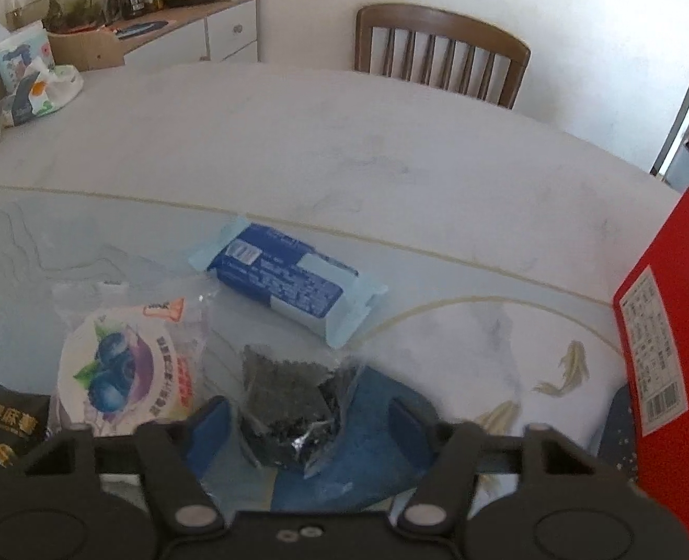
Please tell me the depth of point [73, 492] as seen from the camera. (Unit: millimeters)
about 47 millimeters
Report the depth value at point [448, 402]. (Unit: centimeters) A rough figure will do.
about 18 centimeters
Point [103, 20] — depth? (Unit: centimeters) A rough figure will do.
about 62 centimeters
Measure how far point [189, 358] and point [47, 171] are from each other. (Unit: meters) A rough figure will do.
about 0.30 meters
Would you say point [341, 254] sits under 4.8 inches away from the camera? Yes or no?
no
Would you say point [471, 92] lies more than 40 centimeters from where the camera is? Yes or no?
yes
